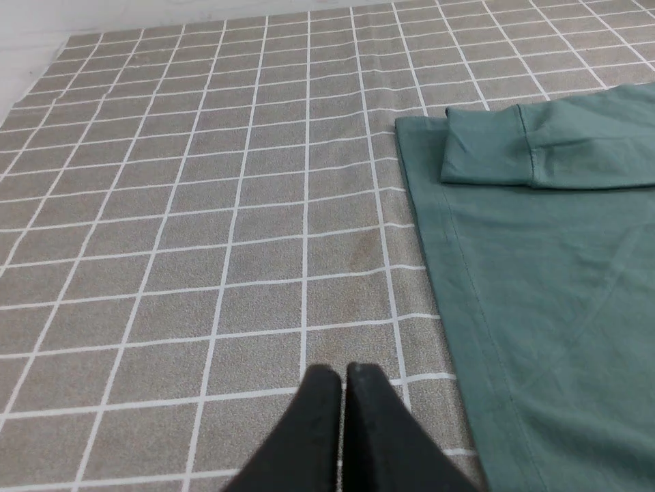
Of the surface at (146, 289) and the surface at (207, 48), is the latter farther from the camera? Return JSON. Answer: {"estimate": true}
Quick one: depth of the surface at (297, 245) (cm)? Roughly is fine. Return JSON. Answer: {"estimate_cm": 37}
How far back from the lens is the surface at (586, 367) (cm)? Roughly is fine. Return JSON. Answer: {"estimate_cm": 28}
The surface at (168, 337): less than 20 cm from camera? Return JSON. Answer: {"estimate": false}
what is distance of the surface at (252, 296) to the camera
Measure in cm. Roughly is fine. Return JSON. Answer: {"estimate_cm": 34}
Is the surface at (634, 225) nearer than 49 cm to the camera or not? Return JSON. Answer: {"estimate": true}
